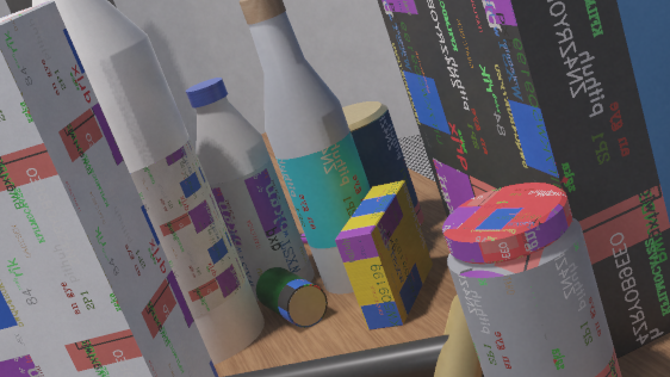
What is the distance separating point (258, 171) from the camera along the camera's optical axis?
29.89 inches

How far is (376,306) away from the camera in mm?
668

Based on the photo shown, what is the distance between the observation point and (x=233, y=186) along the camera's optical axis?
0.756 meters

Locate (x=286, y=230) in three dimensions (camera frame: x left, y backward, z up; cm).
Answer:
(3.8, -77.8, -3.4)

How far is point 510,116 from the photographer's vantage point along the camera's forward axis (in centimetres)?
53.5

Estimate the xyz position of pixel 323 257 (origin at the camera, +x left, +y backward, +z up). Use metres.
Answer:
(0.009, -0.746, -0.053)

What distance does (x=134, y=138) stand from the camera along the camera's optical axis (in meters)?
0.662

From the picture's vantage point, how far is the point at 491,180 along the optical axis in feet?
1.979

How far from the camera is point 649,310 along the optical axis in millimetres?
540

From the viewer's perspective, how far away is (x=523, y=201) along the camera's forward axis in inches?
19.24

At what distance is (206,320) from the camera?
70.3 centimetres
